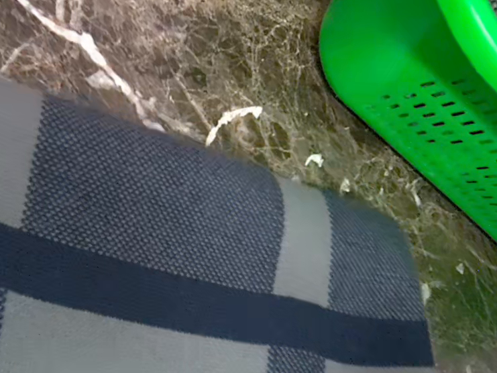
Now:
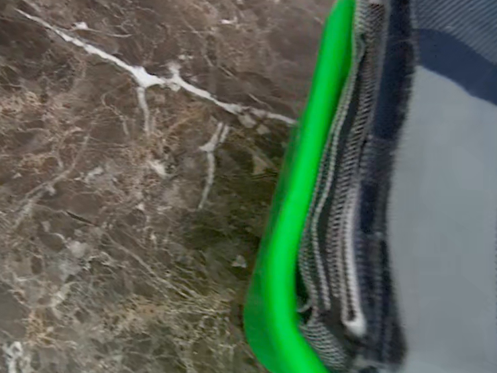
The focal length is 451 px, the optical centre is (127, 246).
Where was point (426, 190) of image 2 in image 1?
out of view
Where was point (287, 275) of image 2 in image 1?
out of view
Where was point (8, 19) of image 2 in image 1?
out of view
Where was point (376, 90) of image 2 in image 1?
out of view
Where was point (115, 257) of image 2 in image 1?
out of view
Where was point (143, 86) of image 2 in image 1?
out of view
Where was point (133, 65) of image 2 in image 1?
out of view
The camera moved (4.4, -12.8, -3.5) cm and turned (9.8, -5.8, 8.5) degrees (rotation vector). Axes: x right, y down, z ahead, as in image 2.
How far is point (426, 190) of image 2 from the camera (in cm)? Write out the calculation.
Same point in image 1: out of view, so can't triangulate
Depth by eye: about 20.0 cm
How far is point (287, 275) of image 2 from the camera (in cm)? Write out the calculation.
Same point in image 1: out of view, so can't triangulate
Depth by eye: about 20.1 cm
